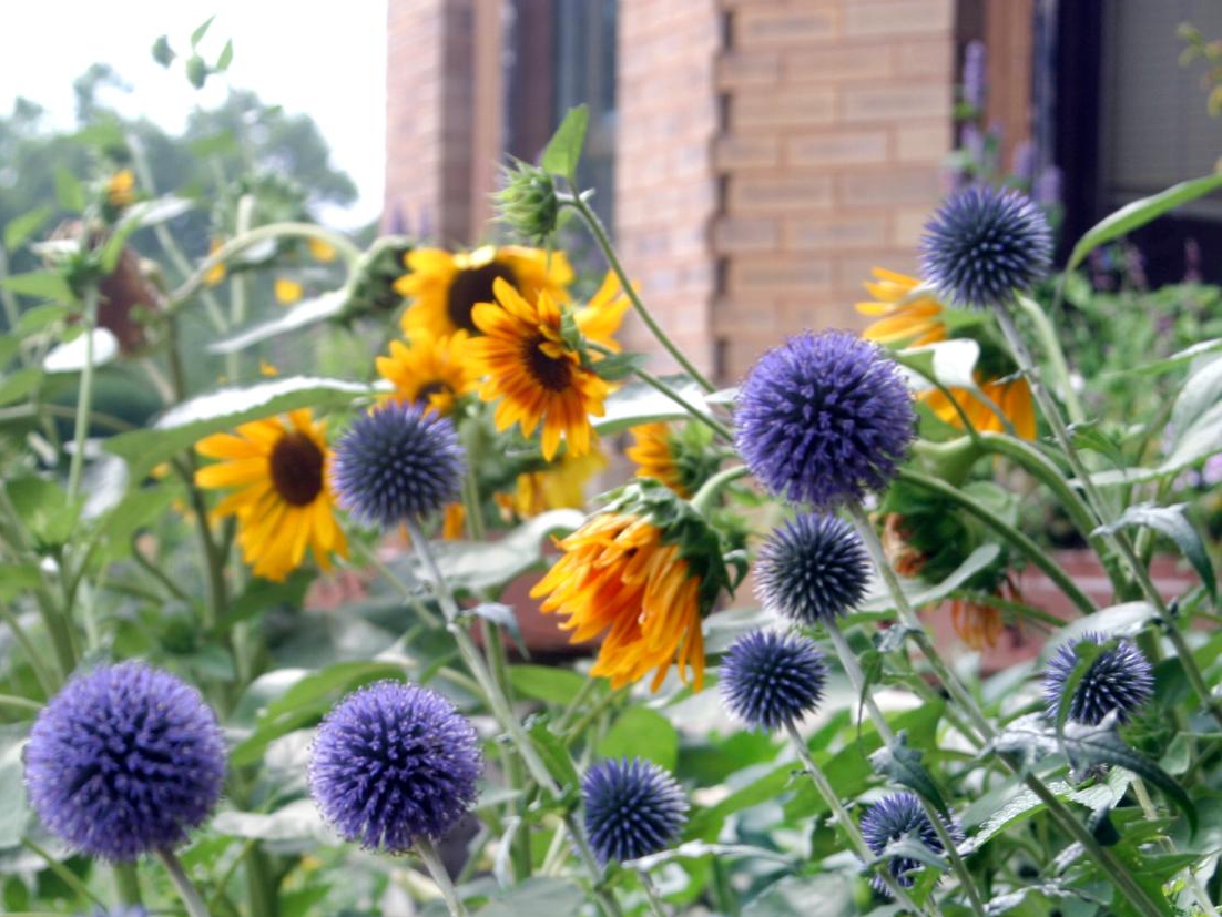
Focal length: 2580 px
Could you estimate how far pixel column 837, row 487 is from the camera?
Answer:
~42.3 in
what is distance between the yellow sunflower at column 546, row 364 and the drooping sunflower head at column 639, row 586
Answer:
~6.9 in
Camera distance of the yellow sunflower at column 546, row 364?
Answer:
~51.5 in
